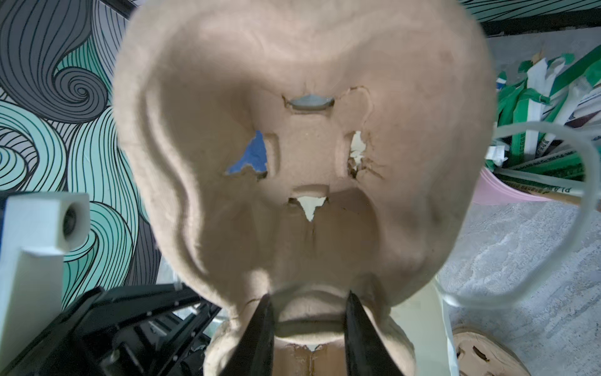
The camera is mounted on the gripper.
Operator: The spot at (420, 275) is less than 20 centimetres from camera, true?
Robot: yes
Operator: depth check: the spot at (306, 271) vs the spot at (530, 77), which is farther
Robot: the spot at (530, 77)
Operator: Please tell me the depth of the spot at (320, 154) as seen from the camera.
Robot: 9.8 centimetres
